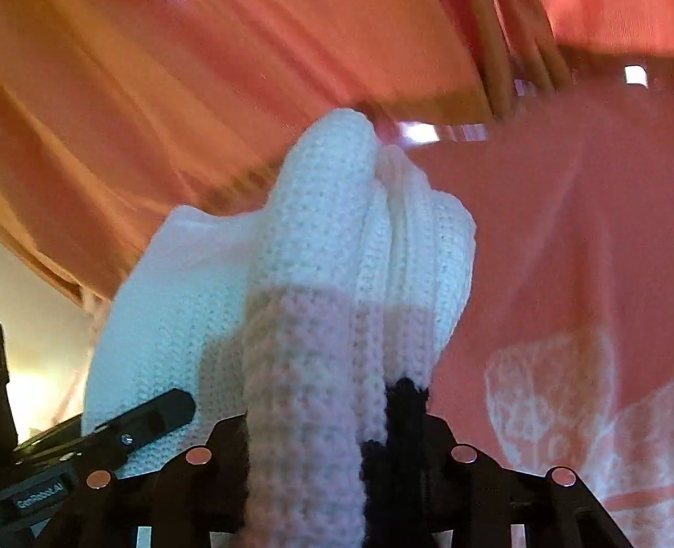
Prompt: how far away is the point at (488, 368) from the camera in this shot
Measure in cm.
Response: 24.2

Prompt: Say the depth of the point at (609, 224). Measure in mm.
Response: 257

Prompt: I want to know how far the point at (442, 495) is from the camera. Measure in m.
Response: 0.072

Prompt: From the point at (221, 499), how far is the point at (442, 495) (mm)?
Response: 57

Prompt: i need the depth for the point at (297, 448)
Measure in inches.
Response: 3.0

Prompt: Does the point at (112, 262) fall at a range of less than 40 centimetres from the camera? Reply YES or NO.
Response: NO

